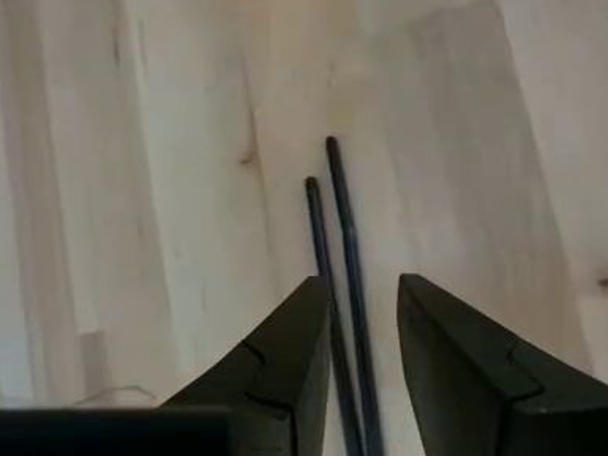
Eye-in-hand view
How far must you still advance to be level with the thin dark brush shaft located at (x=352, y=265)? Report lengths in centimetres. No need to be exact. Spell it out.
Six centimetres
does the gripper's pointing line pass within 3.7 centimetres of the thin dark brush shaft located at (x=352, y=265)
Yes
